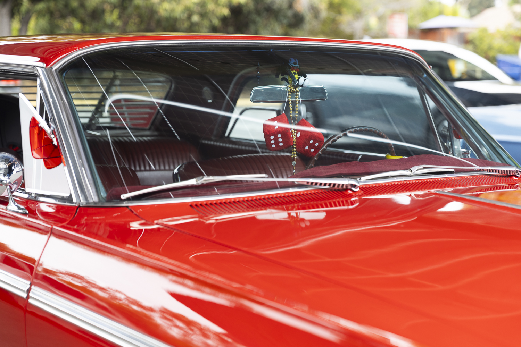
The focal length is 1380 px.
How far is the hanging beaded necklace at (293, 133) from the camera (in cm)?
428.8
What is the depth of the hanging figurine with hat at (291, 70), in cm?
432.5
